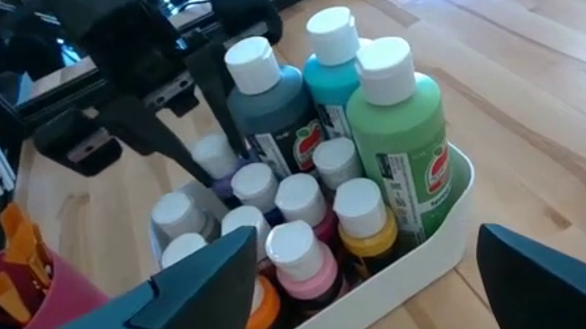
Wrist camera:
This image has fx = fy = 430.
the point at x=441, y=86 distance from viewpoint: 42 centimetres
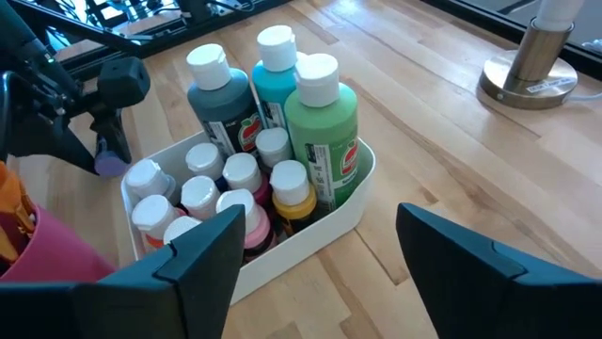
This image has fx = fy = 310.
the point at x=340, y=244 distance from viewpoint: 29 centimetres
